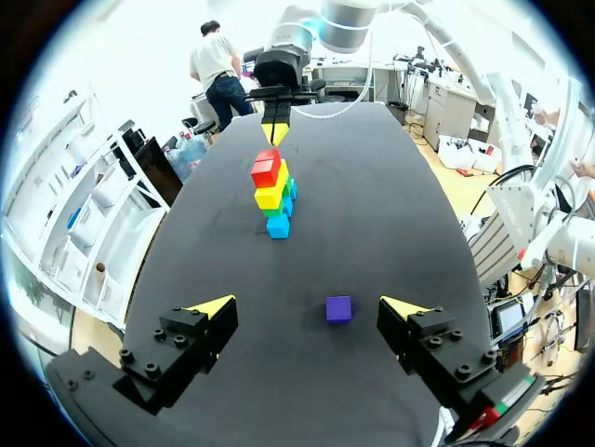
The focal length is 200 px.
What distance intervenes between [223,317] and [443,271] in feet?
1.034

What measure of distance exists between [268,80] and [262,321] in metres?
0.378

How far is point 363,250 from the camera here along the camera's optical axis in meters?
0.304

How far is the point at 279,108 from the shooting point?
0.290 meters

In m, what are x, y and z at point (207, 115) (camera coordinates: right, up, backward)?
(-1.495, 1.704, -2.329)

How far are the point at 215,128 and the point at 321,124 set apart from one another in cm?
243.7

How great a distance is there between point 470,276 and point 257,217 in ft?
1.350

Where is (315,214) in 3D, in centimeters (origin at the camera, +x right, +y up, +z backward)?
(1.7, 2.4, -36.1)

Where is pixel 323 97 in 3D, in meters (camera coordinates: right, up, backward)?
(0.220, 1.746, -2.200)

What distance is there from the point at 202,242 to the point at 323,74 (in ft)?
9.423

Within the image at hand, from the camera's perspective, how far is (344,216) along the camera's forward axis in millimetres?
349

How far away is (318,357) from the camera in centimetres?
21.6

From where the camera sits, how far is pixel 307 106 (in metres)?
0.730

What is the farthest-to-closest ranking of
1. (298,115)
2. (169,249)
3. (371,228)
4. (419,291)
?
1. (298,115)
2. (169,249)
3. (371,228)
4. (419,291)

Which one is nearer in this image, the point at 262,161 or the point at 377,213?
the point at 262,161

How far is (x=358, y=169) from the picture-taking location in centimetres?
42.7

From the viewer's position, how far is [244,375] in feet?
0.672

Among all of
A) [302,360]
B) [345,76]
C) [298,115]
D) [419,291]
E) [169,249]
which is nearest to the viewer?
[302,360]

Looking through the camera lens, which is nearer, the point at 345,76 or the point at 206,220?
the point at 206,220

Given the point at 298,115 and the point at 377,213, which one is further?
the point at 298,115

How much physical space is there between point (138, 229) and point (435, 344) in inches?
81.36

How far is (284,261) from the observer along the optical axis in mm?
311

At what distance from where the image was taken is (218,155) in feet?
1.878
